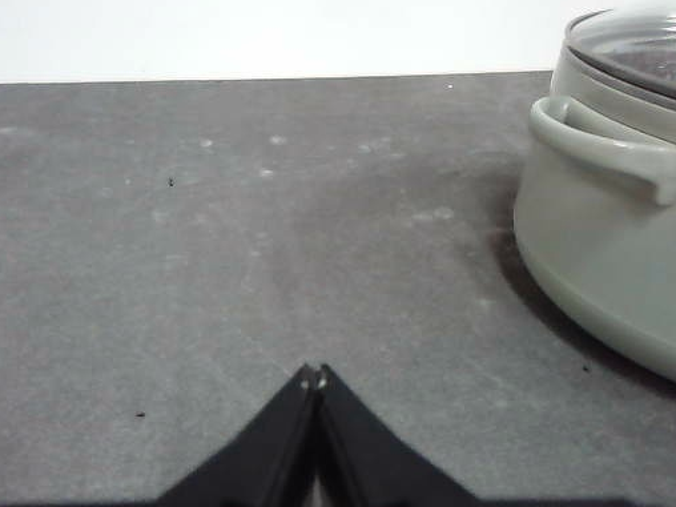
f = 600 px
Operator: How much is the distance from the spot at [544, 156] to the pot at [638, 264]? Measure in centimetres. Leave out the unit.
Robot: 7.3
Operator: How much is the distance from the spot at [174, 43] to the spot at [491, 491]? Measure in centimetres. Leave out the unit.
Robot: 60.0
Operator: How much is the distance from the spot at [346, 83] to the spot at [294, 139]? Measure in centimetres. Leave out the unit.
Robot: 18.1
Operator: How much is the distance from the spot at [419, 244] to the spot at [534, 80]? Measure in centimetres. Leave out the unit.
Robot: 42.0
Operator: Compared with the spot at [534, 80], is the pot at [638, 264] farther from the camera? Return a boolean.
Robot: False
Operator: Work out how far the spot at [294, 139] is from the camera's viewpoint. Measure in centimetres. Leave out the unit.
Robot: 55.9
